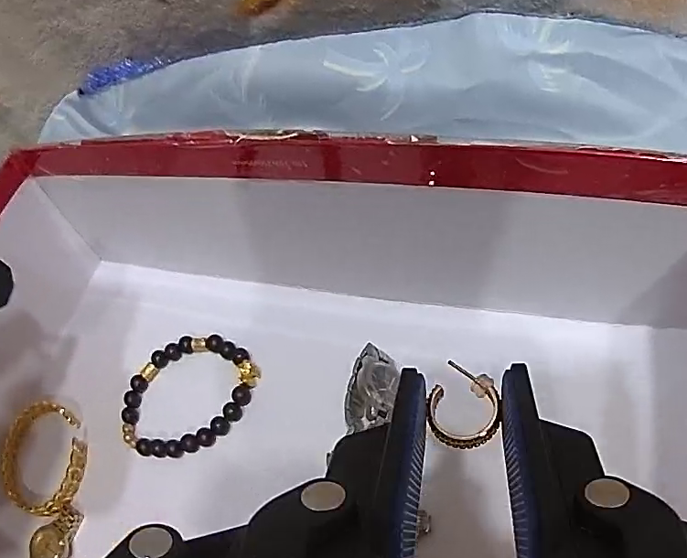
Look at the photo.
Farther one, the point at x=122, y=25 or the red box near x=371, y=162?

the point at x=122, y=25

Who's farther from the camera here, the point at x=194, y=296 or the point at x=613, y=150?

the point at x=194, y=296

How far back from the lens is the point at x=177, y=360?

about 25.5 cm

Tell which is farther away: the point at x=362, y=541 or the point at x=521, y=195.

the point at x=521, y=195

